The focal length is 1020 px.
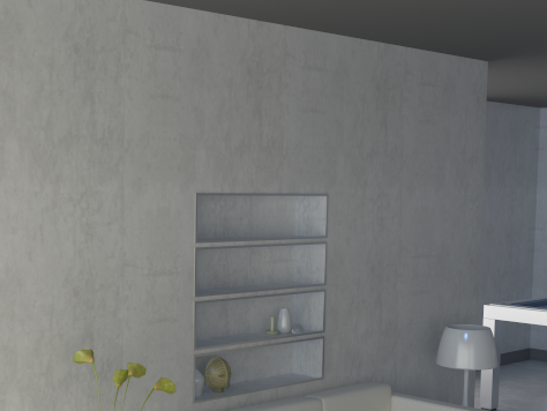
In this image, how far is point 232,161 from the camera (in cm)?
489

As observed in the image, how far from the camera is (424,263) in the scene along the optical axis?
606 centimetres

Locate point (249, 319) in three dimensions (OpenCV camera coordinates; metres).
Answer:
(-0.12, 0.59, 5.31)

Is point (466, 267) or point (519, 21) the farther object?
point (466, 267)

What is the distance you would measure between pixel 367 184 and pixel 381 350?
3.13 feet

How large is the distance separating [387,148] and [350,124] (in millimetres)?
347

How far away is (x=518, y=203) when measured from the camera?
997cm

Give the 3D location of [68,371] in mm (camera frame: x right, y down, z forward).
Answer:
(-858, 693, 4238)

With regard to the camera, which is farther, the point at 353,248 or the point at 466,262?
the point at 466,262

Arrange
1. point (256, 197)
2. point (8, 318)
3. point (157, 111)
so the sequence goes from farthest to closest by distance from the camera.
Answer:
1. point (256, 197)
2. point (157, 111)
3. point (8, 318)

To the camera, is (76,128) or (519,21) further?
(519,21)

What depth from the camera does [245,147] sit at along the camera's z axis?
4.95 metres

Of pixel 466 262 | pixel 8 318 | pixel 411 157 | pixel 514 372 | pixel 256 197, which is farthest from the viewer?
pixel 514 372

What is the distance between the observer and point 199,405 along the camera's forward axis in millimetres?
4782

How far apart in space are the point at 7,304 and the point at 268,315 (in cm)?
174

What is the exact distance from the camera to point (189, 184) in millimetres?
4702

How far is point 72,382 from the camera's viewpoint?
425 centimetres

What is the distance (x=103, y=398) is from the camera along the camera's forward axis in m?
4.37

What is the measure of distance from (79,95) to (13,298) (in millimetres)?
878

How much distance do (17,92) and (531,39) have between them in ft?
9.18

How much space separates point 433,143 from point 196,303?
2030mm

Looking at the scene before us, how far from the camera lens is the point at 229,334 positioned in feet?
17.1

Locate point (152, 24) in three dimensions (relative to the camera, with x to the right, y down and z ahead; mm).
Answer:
(-526, -783, 4520)
